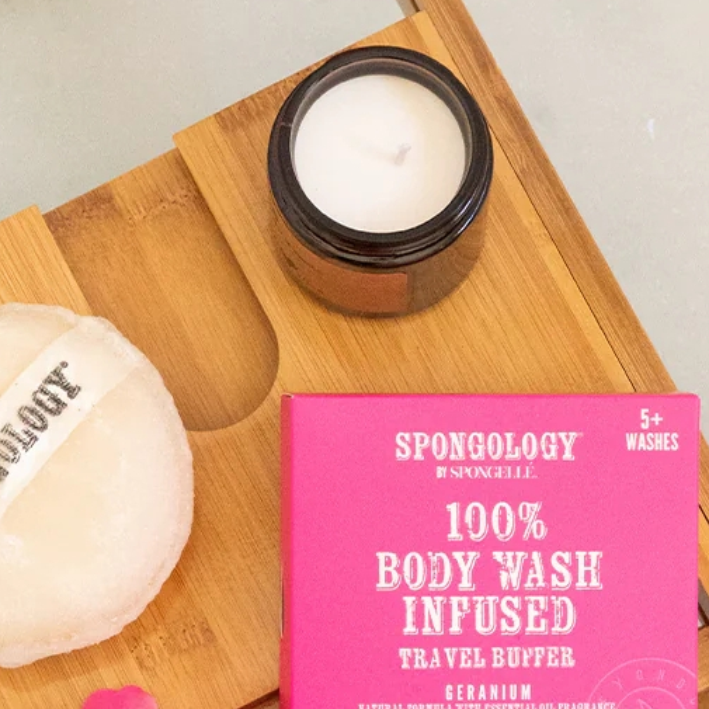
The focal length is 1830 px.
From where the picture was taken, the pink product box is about 18.4 in away.
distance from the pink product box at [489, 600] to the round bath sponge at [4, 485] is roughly 5.0 in
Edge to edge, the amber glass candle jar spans 2.6 in.
